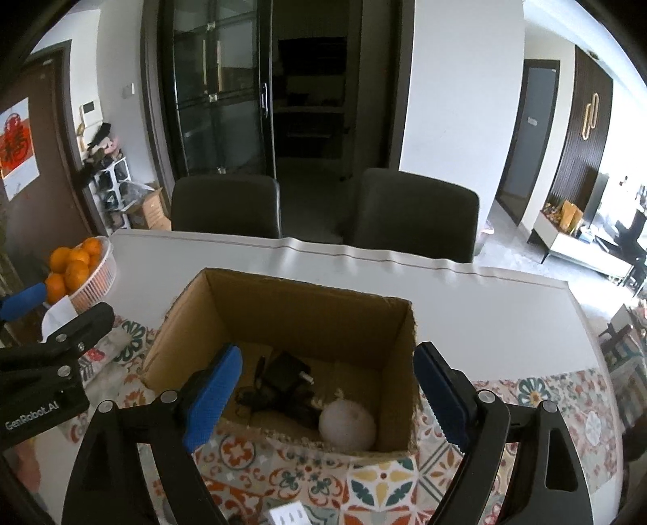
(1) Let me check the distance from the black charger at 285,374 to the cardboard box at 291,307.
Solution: 0.096 m
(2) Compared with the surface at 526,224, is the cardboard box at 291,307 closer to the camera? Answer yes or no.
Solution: yes
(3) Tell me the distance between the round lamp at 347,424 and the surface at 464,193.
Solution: 0.653 m
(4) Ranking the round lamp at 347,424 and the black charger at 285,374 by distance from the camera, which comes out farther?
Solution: the black charger
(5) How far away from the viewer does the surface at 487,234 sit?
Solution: 1.596 m
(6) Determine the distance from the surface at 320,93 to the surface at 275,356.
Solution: 3.115 m
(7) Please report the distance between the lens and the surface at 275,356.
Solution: 0.337 m
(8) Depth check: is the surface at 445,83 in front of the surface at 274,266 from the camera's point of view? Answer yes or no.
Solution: no
